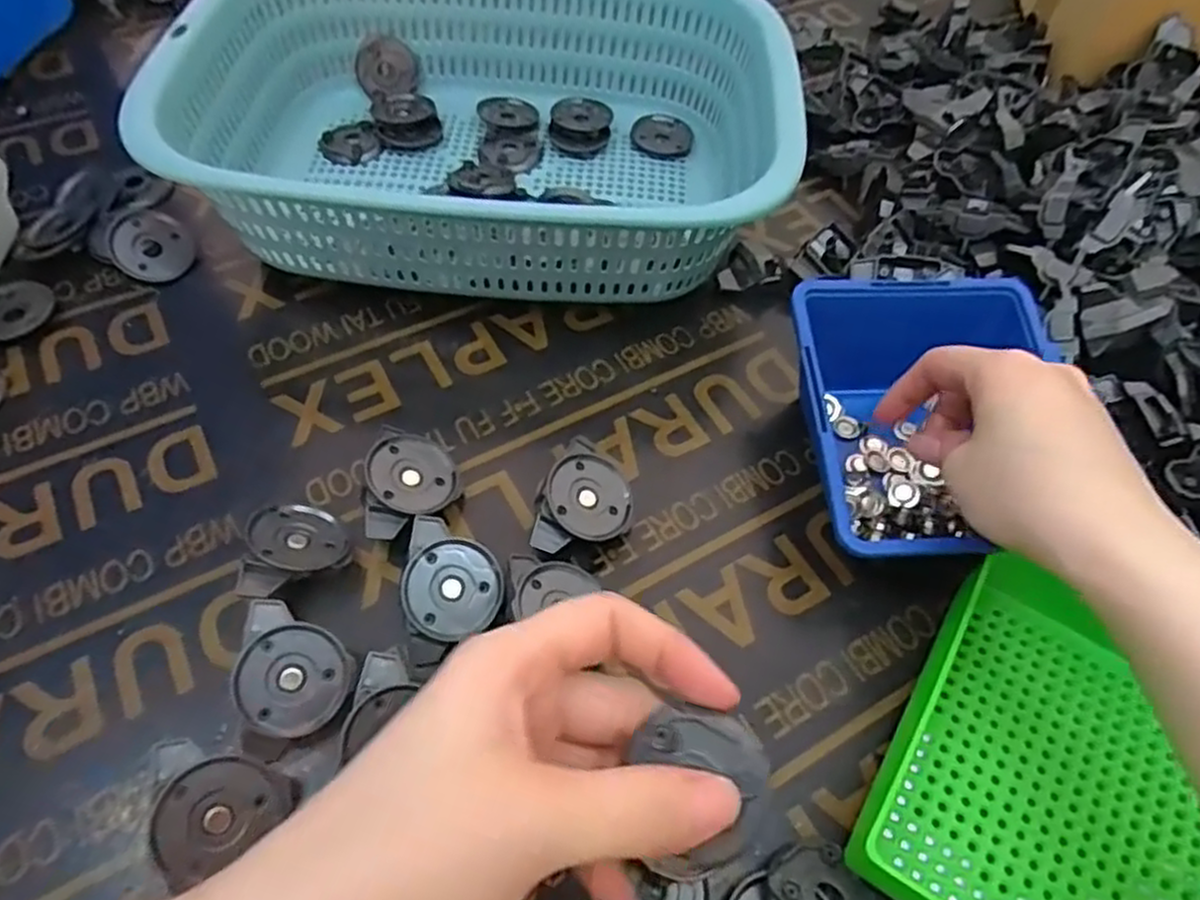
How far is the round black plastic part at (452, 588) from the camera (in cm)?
32.1
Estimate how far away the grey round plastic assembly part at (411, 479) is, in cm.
35.5
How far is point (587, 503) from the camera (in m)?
0.343
